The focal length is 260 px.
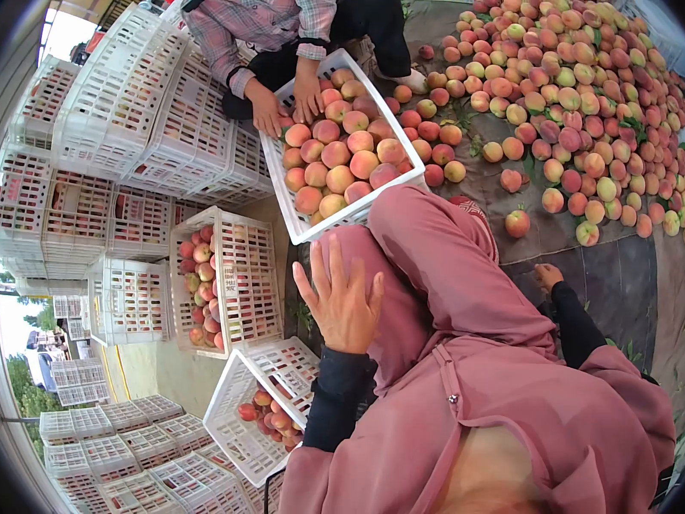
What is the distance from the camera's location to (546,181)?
1.952ft

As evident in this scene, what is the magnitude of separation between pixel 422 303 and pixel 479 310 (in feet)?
0.36

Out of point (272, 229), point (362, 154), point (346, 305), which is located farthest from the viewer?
point (272, 229)

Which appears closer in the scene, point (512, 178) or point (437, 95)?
point (512, 178)

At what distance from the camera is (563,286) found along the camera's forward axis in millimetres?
401

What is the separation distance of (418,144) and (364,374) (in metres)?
0.63

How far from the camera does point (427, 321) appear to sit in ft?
1.44

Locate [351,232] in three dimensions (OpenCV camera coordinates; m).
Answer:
(0.014, -0.038, 0.410)

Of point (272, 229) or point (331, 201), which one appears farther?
point (272, 229)

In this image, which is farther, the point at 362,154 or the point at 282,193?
the point at 282,193

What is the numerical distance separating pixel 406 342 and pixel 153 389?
86.63 inches

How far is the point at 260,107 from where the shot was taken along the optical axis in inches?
25.29

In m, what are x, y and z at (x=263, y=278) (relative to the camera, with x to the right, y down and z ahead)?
(-0.296, 0.079, 0.959)

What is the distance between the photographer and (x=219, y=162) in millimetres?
763

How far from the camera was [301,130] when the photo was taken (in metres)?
0.68

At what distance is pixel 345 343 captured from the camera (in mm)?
329

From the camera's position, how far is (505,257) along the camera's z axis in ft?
2.12

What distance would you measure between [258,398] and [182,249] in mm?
653

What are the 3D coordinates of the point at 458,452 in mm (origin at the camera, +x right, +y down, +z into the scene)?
(95, 164, 158)

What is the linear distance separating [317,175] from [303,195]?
0.06 m

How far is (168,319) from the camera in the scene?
88.7 centimetres

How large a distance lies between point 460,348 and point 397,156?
441mm

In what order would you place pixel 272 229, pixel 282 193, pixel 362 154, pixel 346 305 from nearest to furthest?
1. pixel 346 305
2. pixel 362 154
3. pixel 282 193
4. pixel 272 229
